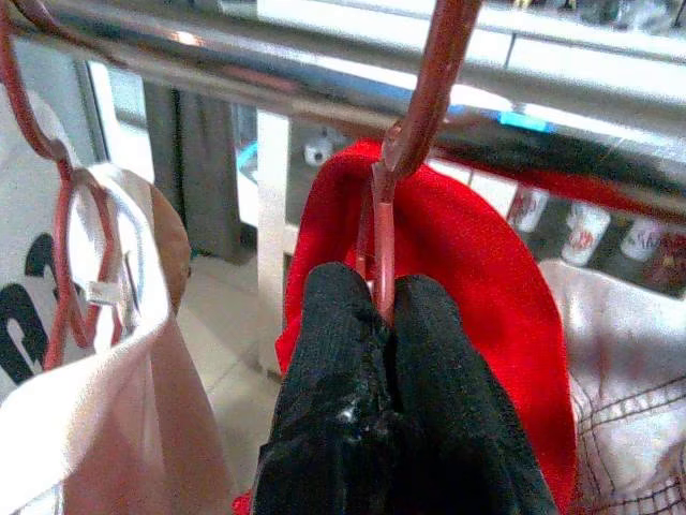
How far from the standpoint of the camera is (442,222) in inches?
4.89

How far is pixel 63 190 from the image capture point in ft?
0.627

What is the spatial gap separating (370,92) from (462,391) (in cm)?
7.2

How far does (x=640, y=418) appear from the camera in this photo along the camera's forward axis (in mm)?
168

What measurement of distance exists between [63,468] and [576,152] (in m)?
0.172

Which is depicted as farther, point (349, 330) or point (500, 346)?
point (500, 346)

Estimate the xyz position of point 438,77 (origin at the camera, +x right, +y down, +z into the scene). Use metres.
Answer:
(0.016, -0.029, 0.072)

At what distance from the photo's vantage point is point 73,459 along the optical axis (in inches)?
5.60

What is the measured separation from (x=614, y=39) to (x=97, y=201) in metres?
0.536

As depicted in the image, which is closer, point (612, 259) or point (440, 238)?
point (440, 238)

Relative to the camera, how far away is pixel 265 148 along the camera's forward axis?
73.9 centimetres

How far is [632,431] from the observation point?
16.8 cm

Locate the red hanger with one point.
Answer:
(419, 106)

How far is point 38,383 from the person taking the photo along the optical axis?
0.145 m

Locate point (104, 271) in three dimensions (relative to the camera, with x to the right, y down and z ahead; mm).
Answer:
(-117, 10, 211)

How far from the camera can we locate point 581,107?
9.1 centimetres

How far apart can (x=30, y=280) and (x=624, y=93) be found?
0.268 metres
